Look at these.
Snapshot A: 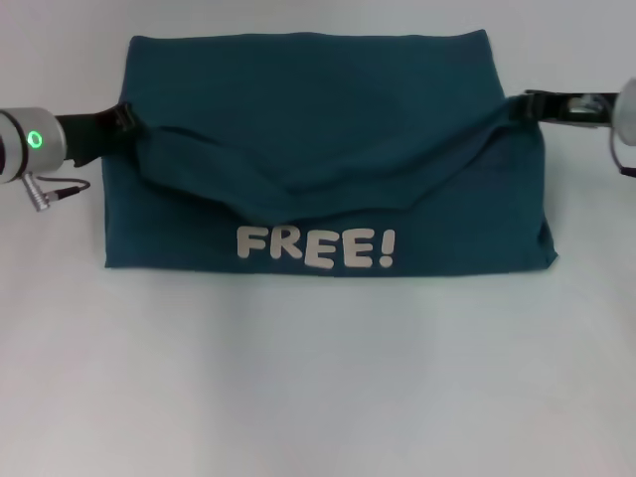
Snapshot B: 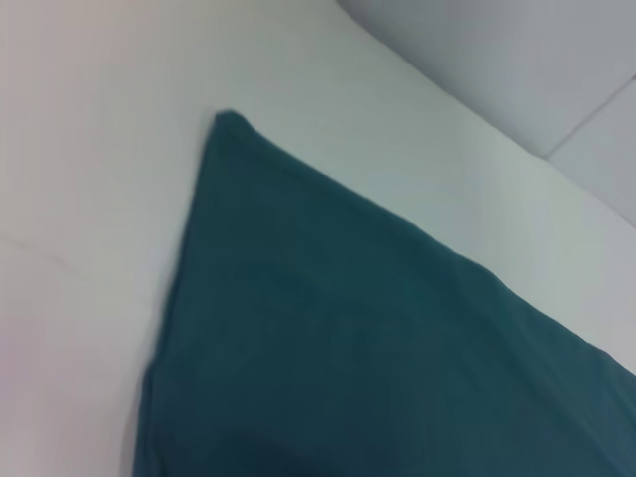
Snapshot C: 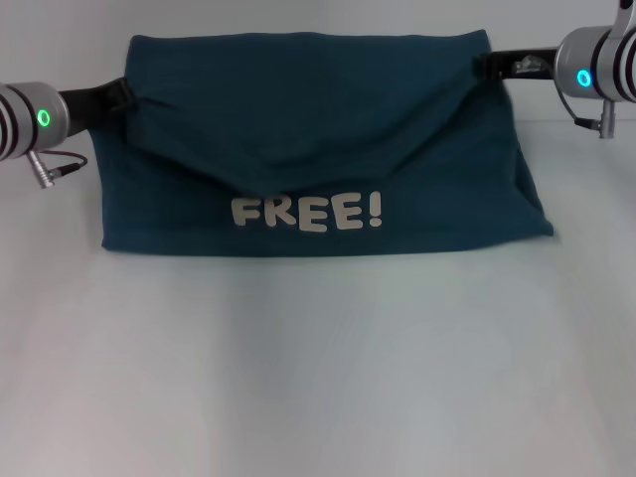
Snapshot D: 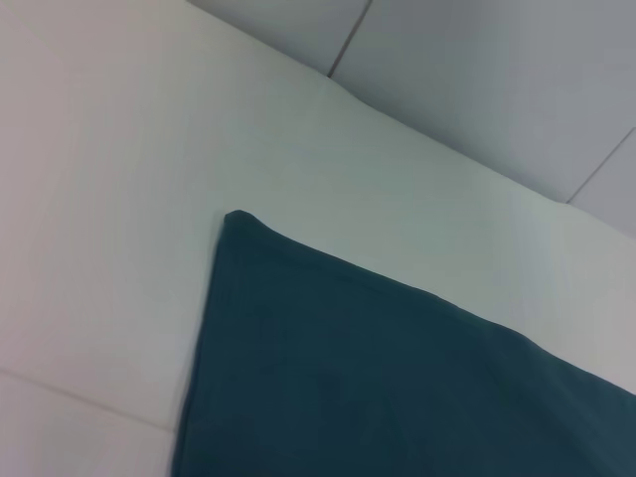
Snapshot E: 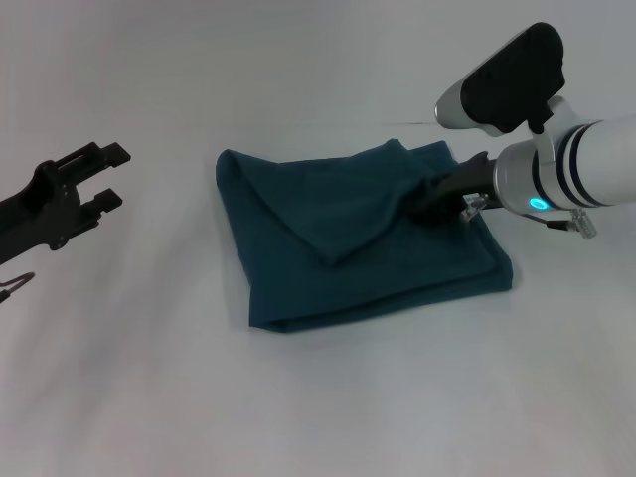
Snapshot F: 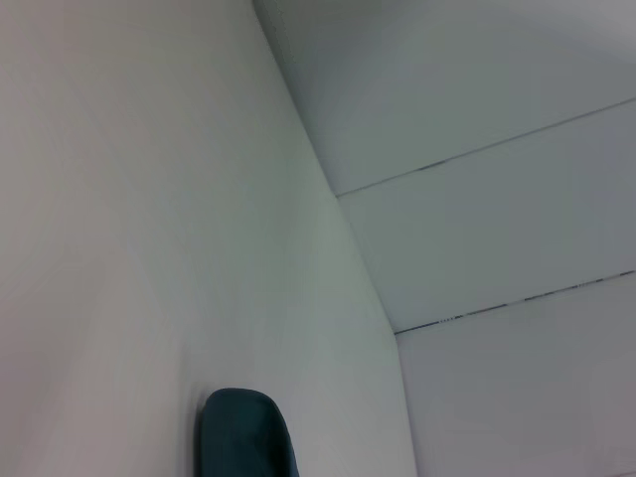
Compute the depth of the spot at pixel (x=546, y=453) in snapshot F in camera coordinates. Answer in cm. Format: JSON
{"value_cm": 99.2}
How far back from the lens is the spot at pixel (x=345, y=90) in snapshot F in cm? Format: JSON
{"value_cm": 92.3}
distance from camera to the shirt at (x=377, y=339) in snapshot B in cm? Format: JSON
{"value_cm": 38.5}
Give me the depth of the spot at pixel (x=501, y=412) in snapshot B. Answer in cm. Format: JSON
{"value_cm": 41.3}
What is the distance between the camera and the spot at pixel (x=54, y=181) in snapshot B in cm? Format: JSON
{"value_cm": 31.1}
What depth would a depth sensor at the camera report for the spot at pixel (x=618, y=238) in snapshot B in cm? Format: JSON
{"value_cm": 85.0}
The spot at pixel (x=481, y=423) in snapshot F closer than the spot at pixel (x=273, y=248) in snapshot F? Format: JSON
{"value": false}
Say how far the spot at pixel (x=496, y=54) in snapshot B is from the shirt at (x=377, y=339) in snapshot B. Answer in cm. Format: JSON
{"value_cm": 53.4}
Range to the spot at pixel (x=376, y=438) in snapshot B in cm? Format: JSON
{"value_cm": 33.0}
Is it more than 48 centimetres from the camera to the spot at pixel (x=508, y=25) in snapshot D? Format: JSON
{"value": true}
